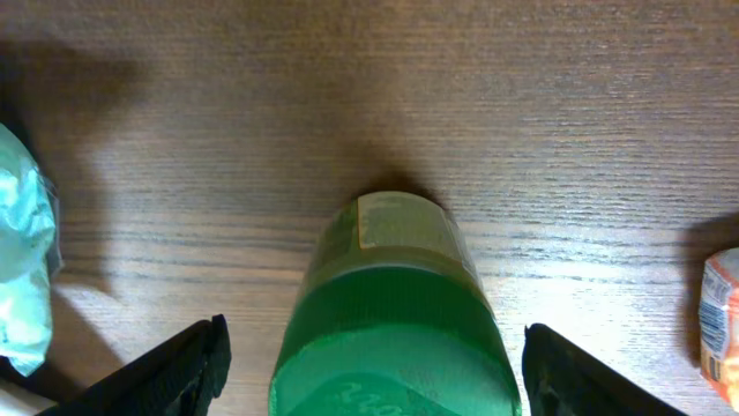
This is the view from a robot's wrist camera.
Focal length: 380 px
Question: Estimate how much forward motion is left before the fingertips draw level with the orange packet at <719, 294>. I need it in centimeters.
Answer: 5.9 centimeters

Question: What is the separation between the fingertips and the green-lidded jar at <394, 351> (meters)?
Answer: 0.019 meters

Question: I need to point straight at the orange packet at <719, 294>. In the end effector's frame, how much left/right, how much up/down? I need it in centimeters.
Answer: right 15.1 centimeters / down 2.9 centimeters

